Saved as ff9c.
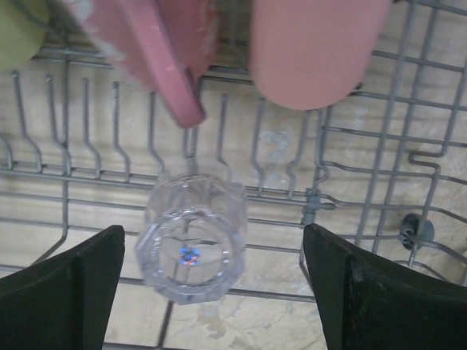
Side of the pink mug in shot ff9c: right.
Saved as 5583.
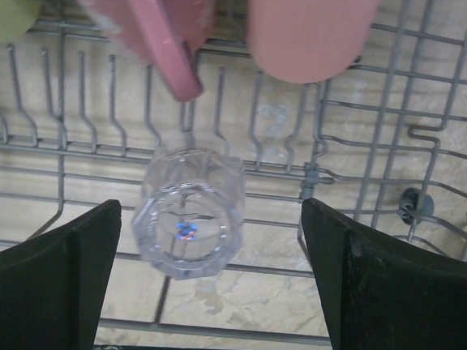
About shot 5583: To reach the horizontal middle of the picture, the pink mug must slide left.
